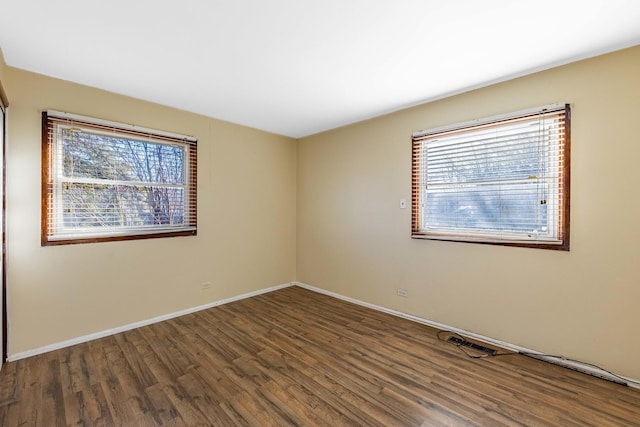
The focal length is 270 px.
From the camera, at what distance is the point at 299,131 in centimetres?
427

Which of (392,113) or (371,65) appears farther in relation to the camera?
(392,113)

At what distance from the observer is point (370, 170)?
11.9 feet

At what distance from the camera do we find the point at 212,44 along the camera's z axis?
6.59 ft

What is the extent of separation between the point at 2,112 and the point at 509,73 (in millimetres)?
4252

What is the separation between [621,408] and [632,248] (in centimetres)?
110

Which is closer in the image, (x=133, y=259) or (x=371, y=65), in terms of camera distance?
(x=371, y=65)

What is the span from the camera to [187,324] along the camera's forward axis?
10.1 ft

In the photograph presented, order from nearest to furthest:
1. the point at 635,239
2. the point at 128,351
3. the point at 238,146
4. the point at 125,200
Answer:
the point at 635,239 → the point at 128,351 → the point at 125,200 → the point at 238,146

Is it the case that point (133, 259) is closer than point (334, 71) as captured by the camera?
No

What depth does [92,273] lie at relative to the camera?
2725 mm

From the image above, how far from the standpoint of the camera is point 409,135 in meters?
3.24

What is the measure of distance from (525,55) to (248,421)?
328 centimetres

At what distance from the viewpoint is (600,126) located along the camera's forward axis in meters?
2.13

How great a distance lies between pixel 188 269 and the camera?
3406 mm

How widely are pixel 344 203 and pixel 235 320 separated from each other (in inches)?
81.8

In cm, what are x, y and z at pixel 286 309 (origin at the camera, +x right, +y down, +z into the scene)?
(-43, 124, 354)

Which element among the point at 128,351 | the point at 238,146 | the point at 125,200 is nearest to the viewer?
the point at 128,351

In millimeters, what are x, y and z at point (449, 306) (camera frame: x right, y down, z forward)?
(1391, 999, 2941)

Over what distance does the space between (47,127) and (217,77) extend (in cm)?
160

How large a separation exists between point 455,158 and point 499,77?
2.65ft

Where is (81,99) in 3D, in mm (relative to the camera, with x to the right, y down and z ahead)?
(-2310, -1104, 2652)

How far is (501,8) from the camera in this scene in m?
1.64
